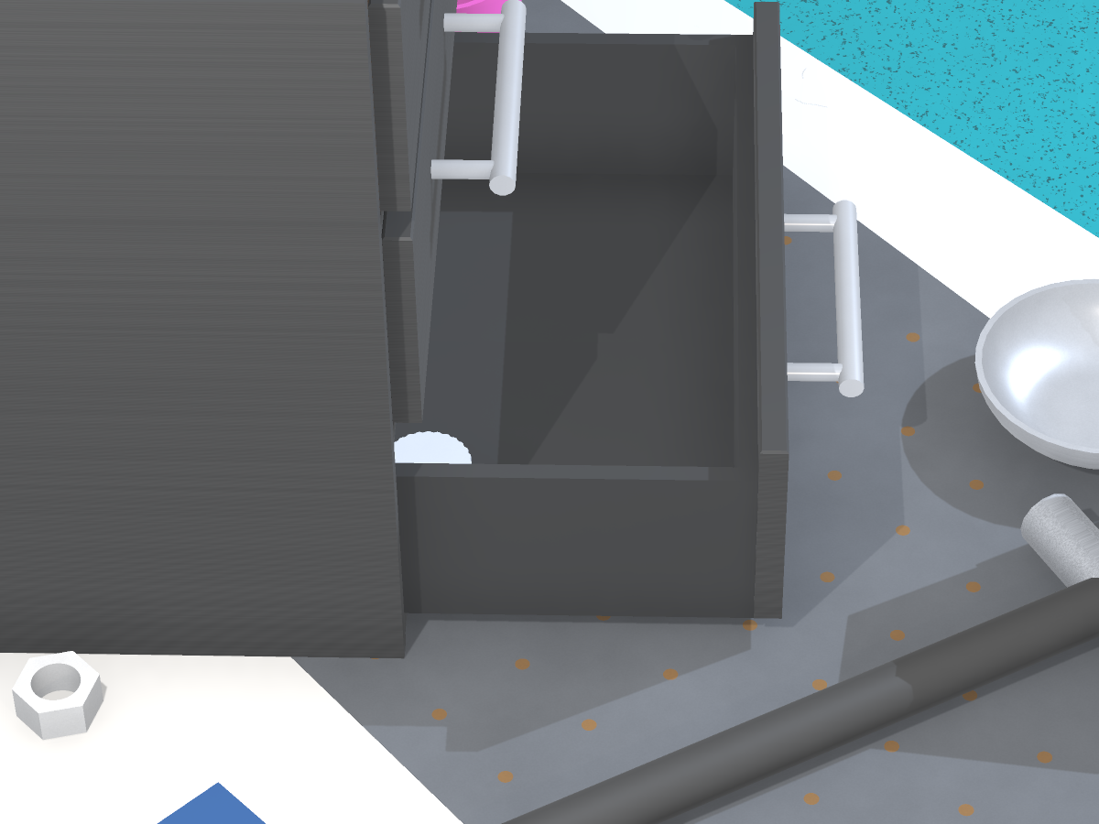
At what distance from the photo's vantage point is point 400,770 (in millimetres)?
1529

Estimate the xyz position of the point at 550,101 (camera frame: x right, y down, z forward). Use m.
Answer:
(0.001, -0.148, 1.755)

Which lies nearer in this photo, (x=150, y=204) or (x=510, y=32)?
(x=150, y=204)

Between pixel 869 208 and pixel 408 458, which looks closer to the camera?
pixel 408 458

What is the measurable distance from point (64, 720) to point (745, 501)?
299mm

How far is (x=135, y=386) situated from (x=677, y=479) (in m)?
0.227

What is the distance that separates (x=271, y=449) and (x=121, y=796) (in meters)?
0.161

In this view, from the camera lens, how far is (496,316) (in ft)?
5.615

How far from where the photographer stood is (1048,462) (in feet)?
5.429

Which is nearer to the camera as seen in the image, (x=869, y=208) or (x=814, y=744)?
(x=814, y=744)

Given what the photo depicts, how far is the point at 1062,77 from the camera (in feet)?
9.707

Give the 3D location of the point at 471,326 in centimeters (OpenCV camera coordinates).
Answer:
(-3.6, -4.0, 170.7)

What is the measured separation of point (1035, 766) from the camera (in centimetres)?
152.5

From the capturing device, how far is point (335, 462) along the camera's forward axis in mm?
1494

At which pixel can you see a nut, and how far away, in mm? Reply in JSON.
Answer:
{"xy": [52, 679], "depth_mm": 1558}

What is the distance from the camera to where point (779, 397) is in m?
1.526

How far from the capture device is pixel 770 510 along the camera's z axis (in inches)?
60.08

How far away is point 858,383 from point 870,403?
0.086 meters
